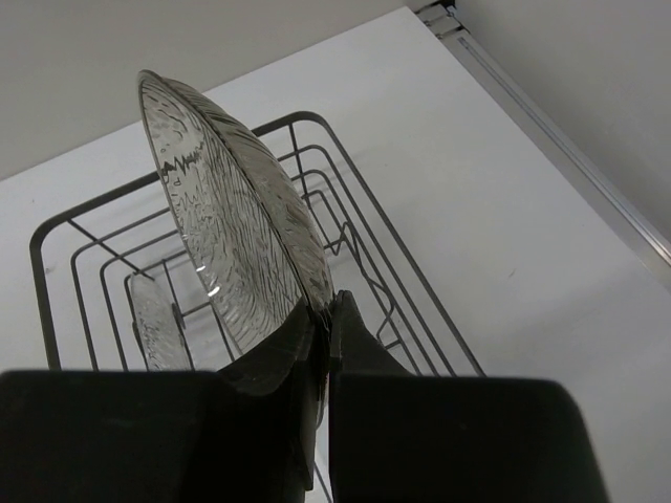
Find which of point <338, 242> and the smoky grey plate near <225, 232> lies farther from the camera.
Point <338, 242> sits farther back.
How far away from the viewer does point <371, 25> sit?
53.7 centimeters.
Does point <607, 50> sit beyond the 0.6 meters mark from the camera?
no
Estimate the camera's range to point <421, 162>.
Maybe 44.6 centimeters.
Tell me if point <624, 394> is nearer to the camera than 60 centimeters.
yes
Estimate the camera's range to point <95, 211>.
44.9 centimeters.
